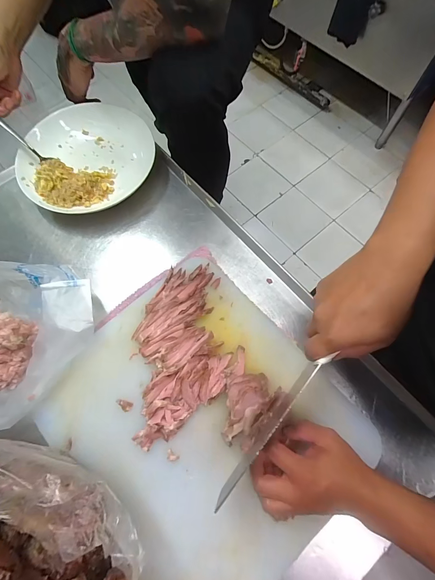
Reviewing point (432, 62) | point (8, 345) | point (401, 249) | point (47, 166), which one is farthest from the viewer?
point (432, 62)

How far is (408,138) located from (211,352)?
1824 mm

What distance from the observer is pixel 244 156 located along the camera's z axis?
1.61 meters

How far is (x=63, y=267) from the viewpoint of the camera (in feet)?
1.41

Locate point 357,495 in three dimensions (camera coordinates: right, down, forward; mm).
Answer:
(145, 214, 290)

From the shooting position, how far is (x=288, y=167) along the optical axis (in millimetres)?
1634

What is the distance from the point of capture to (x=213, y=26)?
41.9 cm

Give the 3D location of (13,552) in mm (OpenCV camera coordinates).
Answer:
(-217, 280, 297)

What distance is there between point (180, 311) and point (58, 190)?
33.0 cm

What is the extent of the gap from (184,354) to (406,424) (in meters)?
0.34

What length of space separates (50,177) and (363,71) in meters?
1.49

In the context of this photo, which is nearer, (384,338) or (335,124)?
(384,338)

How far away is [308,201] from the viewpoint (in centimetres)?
150.1

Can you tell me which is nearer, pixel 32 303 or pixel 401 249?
pixel 401 249

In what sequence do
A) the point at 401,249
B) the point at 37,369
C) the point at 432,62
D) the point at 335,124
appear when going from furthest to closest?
the point at 335,124 → the point at 432,62 → the point at 37,369 → the point at 401,249

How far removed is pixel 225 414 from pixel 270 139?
165.4 centimetres

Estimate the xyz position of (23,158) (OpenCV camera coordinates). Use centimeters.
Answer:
(-37.5, -25.3, 53.9)

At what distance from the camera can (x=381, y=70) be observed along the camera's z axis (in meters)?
1.24

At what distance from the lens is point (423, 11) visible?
106.2 centimetres

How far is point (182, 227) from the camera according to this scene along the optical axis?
530mm

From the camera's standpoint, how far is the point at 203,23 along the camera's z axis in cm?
40.9

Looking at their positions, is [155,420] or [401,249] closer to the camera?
[401,249]

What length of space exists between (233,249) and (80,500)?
39.9 centimetres
